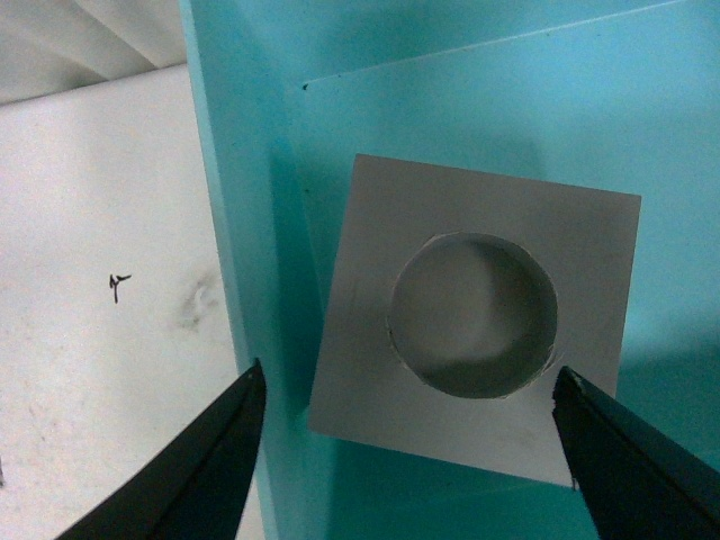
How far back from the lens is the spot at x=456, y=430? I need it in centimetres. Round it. 13 centimetres
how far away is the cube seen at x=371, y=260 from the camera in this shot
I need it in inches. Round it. 5 inches
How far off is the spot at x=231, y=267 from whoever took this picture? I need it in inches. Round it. 5 inches
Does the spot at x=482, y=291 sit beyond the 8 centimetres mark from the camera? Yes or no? yes
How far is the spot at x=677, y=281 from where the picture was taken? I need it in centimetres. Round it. 21 centimetres
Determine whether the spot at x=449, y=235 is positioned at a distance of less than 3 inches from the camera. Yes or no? no
